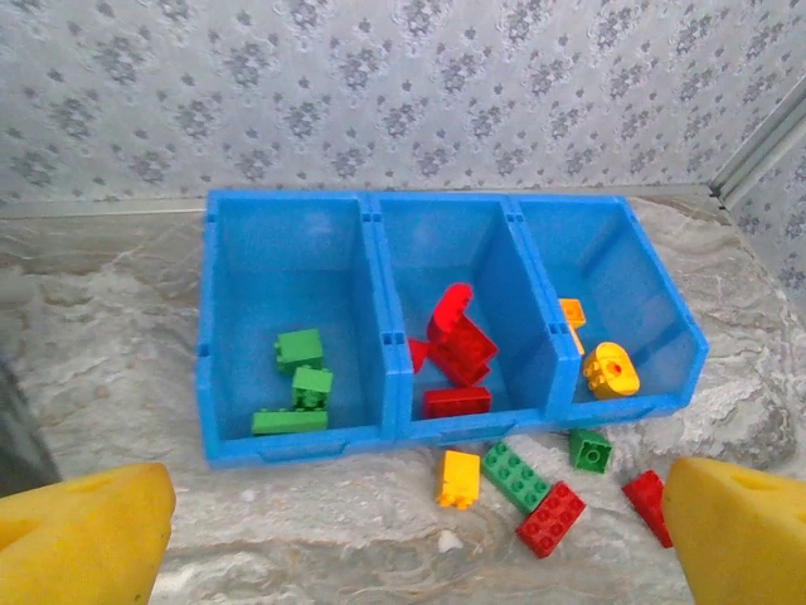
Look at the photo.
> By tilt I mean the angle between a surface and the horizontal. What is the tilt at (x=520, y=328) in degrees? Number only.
88
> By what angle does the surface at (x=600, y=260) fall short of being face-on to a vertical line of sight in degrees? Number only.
87
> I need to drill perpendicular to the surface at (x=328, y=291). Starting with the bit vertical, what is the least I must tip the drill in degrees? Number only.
2
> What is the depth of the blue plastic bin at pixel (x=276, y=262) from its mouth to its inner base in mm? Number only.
110
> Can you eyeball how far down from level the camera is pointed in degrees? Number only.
54
